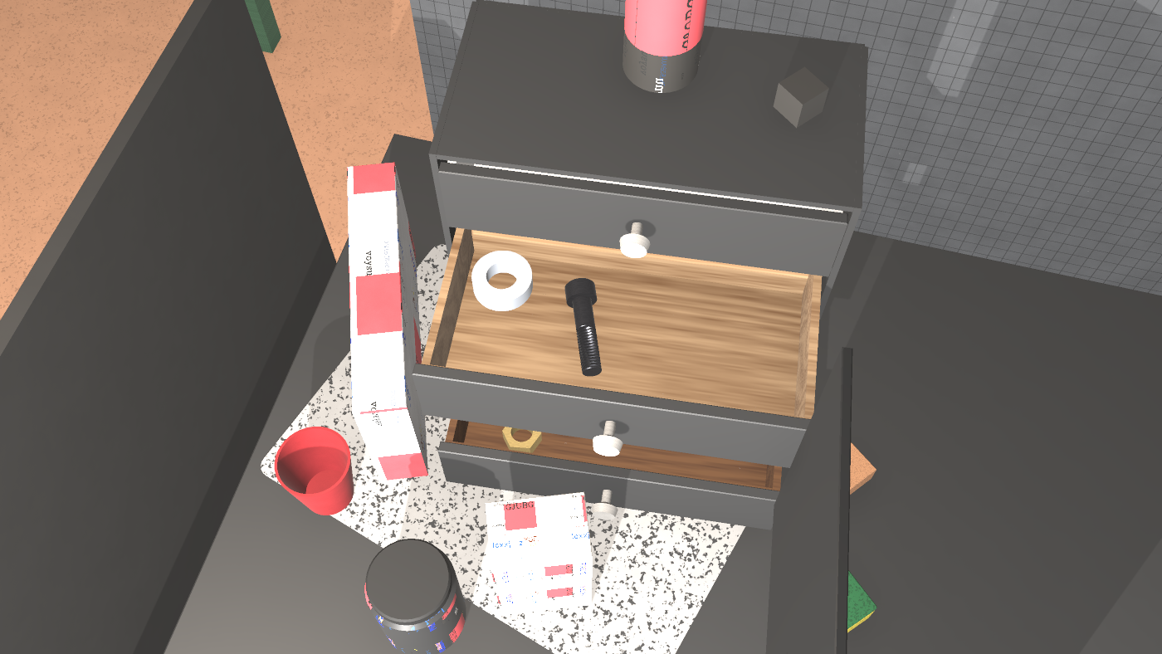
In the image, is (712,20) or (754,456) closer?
(754,456)

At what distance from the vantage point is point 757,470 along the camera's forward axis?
1.244 meters

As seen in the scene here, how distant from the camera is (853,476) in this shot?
122.2cm

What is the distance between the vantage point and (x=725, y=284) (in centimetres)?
114.0

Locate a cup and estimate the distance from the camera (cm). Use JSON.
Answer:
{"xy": [316, 469], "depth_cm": 124.2}

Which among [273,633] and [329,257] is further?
[329,257]

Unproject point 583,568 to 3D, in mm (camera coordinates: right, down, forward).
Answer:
(3, 232, 1063)

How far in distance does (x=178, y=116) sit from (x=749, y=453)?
758 millimetres

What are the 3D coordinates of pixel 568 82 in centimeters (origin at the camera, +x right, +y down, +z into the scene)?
(-1.2, -22.7, 102.6)

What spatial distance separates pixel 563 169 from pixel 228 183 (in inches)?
24.93

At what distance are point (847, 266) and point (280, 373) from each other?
0.896 meters

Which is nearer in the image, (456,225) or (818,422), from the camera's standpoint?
(818,422)

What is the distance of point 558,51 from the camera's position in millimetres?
1045

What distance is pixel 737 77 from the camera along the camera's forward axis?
102.9cm

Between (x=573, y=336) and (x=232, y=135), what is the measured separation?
58.8 centimetres

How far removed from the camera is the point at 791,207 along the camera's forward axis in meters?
0.966

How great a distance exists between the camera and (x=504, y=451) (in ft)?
3.818

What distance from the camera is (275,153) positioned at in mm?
1545
